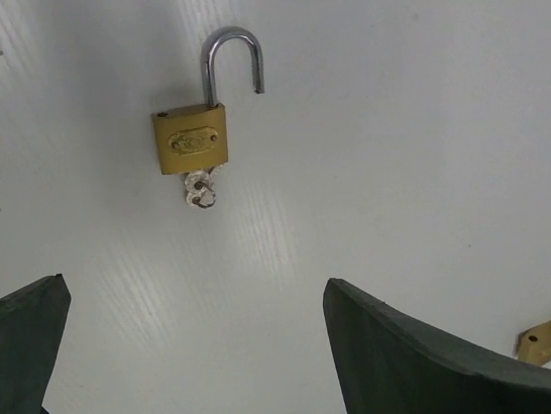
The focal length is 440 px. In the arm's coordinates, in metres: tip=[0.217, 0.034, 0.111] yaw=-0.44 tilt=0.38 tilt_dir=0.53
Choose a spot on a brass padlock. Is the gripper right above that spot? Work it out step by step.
Brass padlock: pixel (542, 341)
Spot straight below the gripper: (164, 168)
Gap right in the picture ≈ 0.339 m
Gap up in the picture ≈ -0.211 m
Picture right, in the arm's axes = (cos(yaw), sin(yaw)) = (cos(-0.44), sin(-0.44)) = (0.905, -0.426)
Picture up, in the arm's axes = (-sin(yaw), cos(yaw)) = (0.426, 0.905)
Move = gap right · picture right + gap up · picture up = 0.339 · (0.905, -0.426) + (-0.211) · (0.426, 0.905) = (0.217, -0.335) m
New position = tip + move = (0.217, 0.034) + (0.217, -0.335) = (0.434, -0.301) m
Length of the move = √(0.217² + (-0.335)²) = 0.399 m
Lined up (within 0.02 m)? 0.399 ≥ 0.02, so no
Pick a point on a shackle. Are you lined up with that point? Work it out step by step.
Shackle: pixel (230, 33)
Spot straight below the gripper: (164, 168)
Gap right in the picture ≈ 0.037 m
Gap up in the picture ≈ 0.062 m
Picture right, in the arm's axes = (cos(yaw), sin(yaw)) = (cos(-0.44), sin(-0.44)) = (0.905, -0.426)
Picture up, in the arm's axes = (-sin(yaw), cos(yaw)) = (0.426, 0.905)
Move = gap right · picture right + gap up · picture up = 0.037 · (0.905, -0.426) + 0.062 · (0.426, 0.905) = (0.060, 0.040) m
New position = tip + move = (0.217, 0.034) + (0.060, 0.040) = (0.277, 0.074) m
Length of the move = √(0.060² + 0.040²) = 0.072 m
Lined up (within 0.02 m)? 0.072 ≥ 0.02, so no
